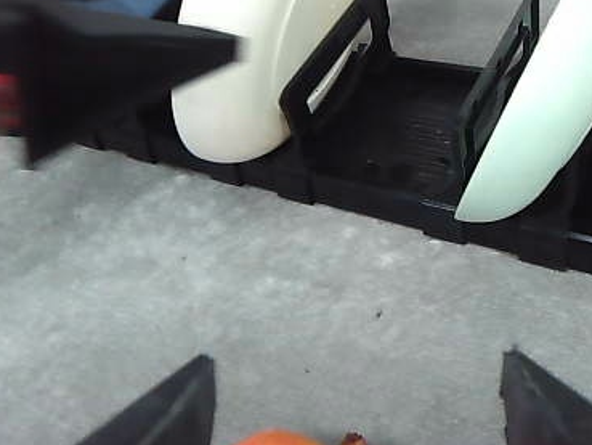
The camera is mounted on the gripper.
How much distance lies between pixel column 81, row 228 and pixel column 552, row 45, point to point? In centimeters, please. 32.4 centimeters.
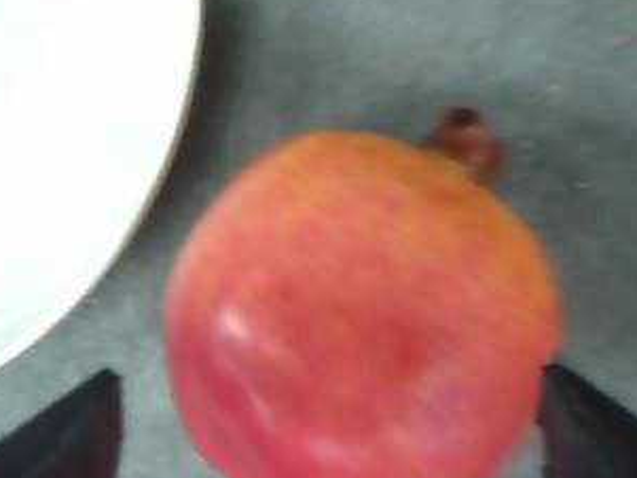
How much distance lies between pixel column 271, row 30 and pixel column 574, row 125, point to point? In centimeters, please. 8.1 centimeters.
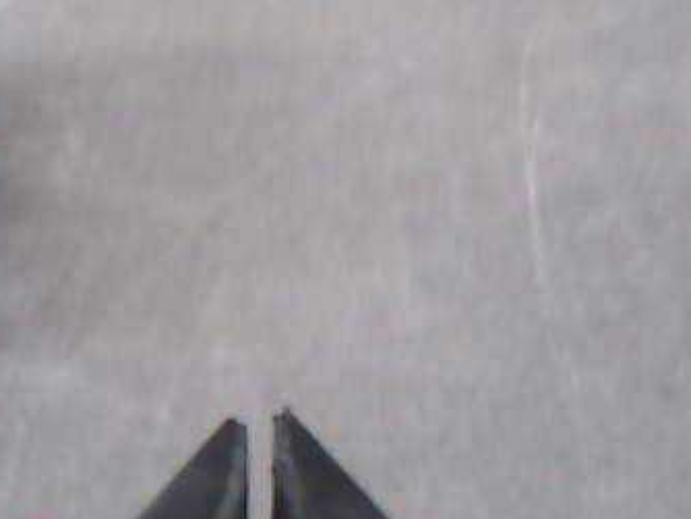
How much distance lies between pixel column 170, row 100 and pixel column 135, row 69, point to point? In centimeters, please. 3.6 centimeters.
